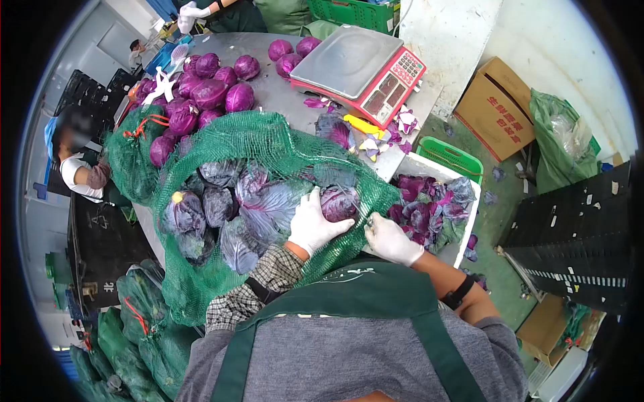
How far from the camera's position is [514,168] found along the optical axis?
1.166 metres

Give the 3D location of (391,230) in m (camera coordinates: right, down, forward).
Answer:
(0.120, 0.054, 0.389)

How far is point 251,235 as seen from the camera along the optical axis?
0.444m

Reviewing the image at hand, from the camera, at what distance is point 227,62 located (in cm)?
71.5

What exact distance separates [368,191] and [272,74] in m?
0.583

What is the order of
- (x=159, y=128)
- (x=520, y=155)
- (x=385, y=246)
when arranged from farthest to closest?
(x=520, y=155)
(x=159, y=128)
(x=385, y=246)

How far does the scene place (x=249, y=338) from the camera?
16.6 cm

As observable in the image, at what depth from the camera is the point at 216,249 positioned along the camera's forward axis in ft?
1.711

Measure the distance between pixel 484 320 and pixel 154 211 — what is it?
2.273 ft

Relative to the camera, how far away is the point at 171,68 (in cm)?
92.3

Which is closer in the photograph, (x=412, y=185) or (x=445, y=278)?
(x=445, y=278)

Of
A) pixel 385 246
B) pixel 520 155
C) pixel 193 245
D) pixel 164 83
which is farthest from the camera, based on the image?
pixel 520 155

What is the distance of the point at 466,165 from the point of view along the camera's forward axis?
0.993 m

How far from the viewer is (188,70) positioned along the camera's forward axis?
27.52 inches

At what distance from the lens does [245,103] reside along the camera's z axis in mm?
562

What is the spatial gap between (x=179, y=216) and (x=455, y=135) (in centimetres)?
169.1

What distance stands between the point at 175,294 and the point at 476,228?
64.02 inches

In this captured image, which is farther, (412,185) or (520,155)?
(520,155)

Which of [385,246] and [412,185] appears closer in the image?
[385,246]

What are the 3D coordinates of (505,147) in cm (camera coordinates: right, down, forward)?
(126.4, -39.9, 103.1)

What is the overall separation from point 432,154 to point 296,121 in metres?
0.841

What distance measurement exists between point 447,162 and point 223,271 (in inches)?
46.83

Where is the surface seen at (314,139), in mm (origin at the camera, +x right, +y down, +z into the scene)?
(-37, -162, 511)
